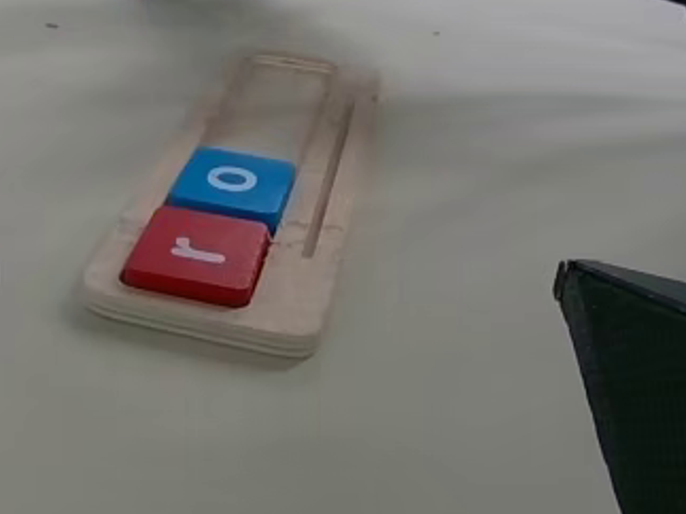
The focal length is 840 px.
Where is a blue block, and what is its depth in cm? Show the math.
Position in the image: (226, 183)
Edge pixels: (184, 171), (286, 198)
Size in pixels = √((286 - 184)² + (198 - 171)²) = 106 px
Physical size ≈ 3.4 cm
Distance = focal length · physical size / size in pixels = 840 · 3.4 / 106 = 26.9 cm
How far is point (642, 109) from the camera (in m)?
0.38
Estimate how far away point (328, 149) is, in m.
0.32
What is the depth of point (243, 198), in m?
0.26
